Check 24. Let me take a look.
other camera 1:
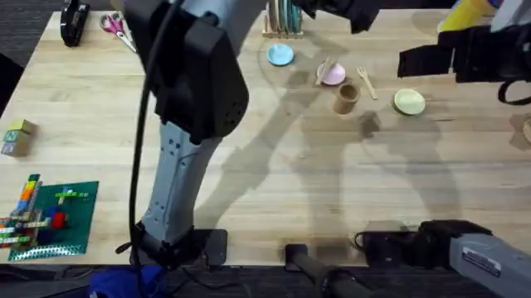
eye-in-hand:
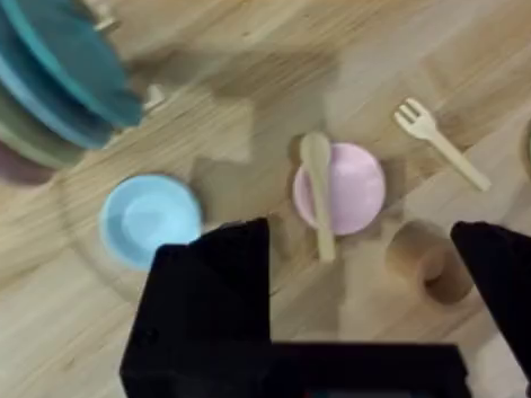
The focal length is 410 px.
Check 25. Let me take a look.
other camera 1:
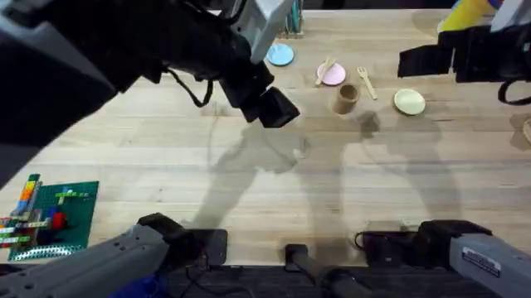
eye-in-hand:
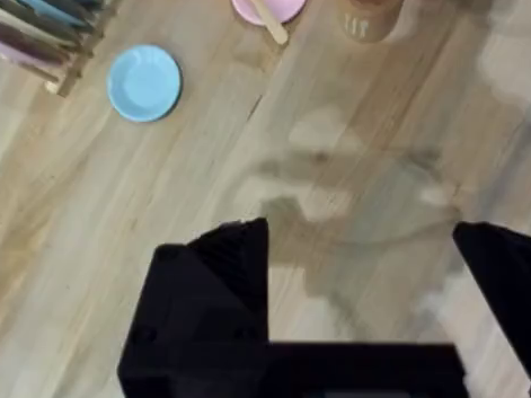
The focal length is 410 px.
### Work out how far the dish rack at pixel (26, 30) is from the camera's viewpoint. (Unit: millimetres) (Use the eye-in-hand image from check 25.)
360 millimetres from the camera.

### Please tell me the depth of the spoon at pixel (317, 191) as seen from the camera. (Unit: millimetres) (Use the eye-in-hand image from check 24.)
Its depth is about 342 millimetres.

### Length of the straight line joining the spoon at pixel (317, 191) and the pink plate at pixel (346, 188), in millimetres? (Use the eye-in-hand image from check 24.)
The distance is about 31 millimetres.

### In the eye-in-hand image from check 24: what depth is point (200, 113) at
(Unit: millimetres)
About 341 millimetres from the camera.

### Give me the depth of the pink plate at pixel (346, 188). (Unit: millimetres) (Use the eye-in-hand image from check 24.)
Approximately 356 millimetres.

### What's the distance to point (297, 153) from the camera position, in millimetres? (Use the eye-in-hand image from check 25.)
Maybe 410 millimetres.

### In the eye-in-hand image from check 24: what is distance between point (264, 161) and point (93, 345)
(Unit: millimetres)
Around 214 millimetres.

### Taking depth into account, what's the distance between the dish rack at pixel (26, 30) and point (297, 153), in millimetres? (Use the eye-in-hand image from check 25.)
Roughly 264 millimetres in a straight line.

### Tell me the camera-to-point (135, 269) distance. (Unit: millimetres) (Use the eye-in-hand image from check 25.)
Close to 431 millimetres.

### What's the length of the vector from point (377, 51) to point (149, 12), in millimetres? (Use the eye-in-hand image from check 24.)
It's about 191 millimetres.

